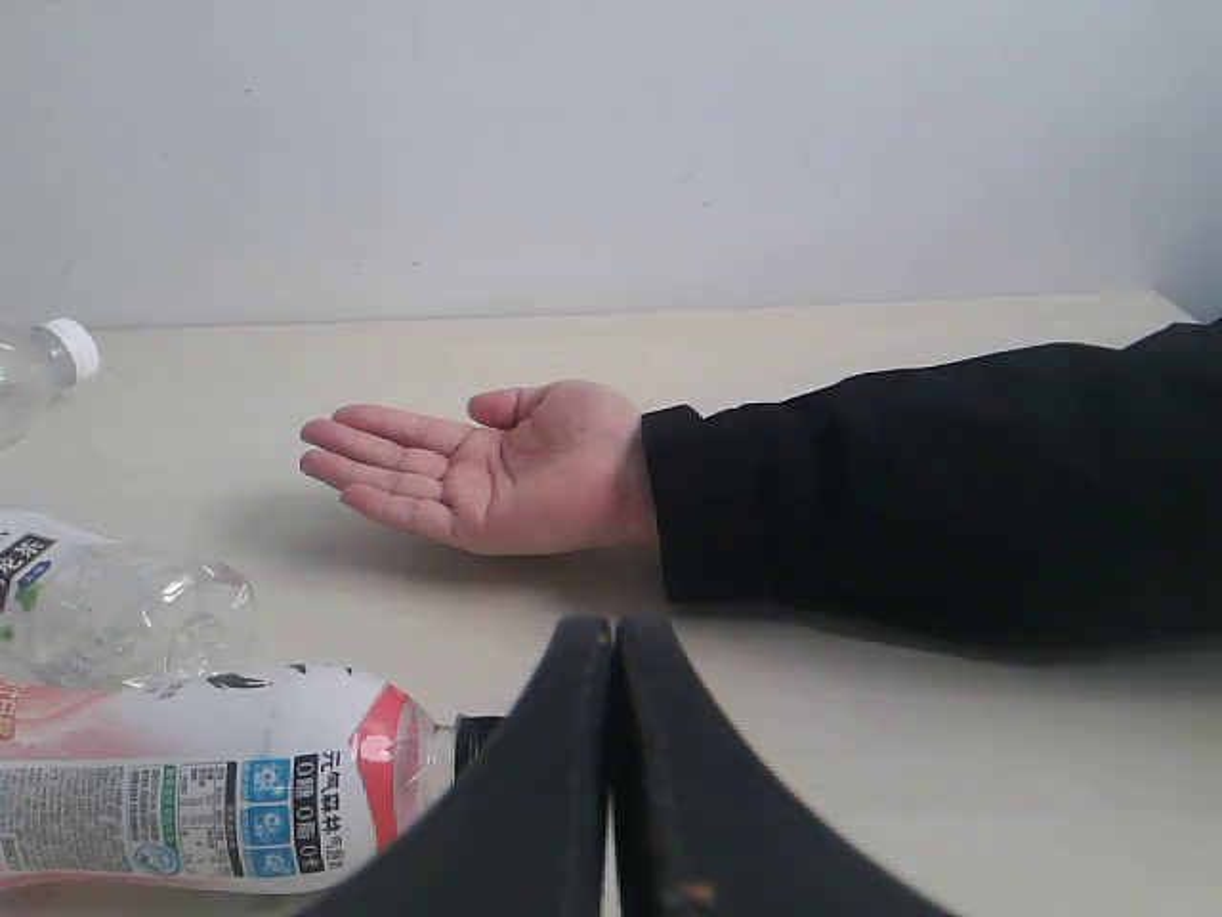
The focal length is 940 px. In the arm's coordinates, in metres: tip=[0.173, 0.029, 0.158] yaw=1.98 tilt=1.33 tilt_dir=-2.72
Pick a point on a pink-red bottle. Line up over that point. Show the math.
Pink-red bottle: at (191, 784)
Spot straight below the gripper: below the image
Error right in the image ≈ -0.115 m
Error up in the image ≈ 0.073 m
Image right, in the arm's axes = (cos(yaw), sin(yaw)) = (cos(1.98), sin(1.98)) = (-0.398, 0.917)
Image up, in the arm's axes = (-sin(yaw), cos(yaw)) = (-0.917, -0.398)
Move = error right * image right + error up * image up = -0.115 * (-0.398, 0.917) + 0.073 * (-0.917, -0.398) = (-0.021, -0.135) m
Goal = tip + move = (0.173, 0.029) + (-0.021, -0.135) = (0.152, -0.106) m
Length of the move = sqrt((-0.021)^2 + (-0.135)^2) = 0.137 m
Lined up before the move (within 0.02 m)? 0.137 >= 0.02, so no
